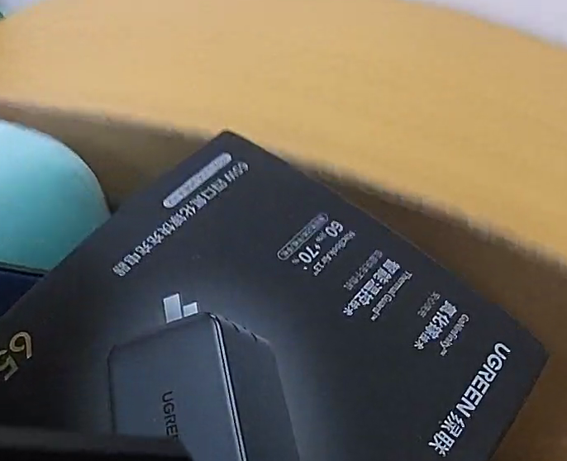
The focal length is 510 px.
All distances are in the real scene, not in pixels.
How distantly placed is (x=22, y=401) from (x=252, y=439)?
4.9 cm

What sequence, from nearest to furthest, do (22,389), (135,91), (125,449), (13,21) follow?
(125,449), (22,389), (135,91), (13,21)

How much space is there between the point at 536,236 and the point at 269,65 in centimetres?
24.5

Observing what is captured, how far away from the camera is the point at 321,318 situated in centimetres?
10.8

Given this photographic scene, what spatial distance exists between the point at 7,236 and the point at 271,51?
0.34 m

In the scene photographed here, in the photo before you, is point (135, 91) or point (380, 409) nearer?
point (380, 409)

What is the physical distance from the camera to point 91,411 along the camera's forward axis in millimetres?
89

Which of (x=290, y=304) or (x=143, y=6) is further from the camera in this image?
(x=143, y=6)

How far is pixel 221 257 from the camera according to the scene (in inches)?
4.52

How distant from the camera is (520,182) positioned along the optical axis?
0.27m

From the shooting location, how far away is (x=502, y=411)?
99 mm

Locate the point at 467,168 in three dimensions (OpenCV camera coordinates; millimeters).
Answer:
(105, -41, 283)

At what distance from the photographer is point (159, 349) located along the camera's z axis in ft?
0.30

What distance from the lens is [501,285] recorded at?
0.393ft

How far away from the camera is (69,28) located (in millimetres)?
564

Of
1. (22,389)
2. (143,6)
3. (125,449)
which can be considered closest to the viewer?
(125,449)

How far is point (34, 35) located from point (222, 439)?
0.65m

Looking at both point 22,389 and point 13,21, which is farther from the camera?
point 13,21

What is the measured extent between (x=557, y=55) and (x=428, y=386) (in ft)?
1.63

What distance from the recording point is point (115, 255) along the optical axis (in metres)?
0.11

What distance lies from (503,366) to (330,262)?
0.05 meters

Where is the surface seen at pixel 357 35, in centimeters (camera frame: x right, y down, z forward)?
(7.0, -18.6, 45.1)

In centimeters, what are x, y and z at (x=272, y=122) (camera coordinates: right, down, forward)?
(-0.6, -6.9, 32.0)
